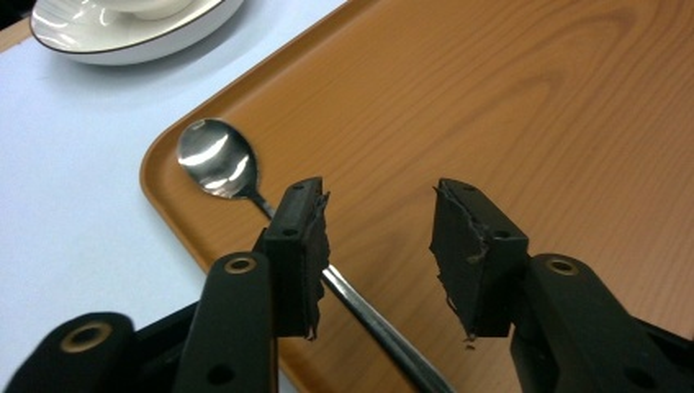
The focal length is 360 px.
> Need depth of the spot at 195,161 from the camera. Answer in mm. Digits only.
192
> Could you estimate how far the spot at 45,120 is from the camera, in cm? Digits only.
25.6
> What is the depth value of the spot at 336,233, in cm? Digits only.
17.4
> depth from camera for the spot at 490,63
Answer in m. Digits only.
0.219
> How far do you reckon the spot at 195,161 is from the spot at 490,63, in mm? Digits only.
184
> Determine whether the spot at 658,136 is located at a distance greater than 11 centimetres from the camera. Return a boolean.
true
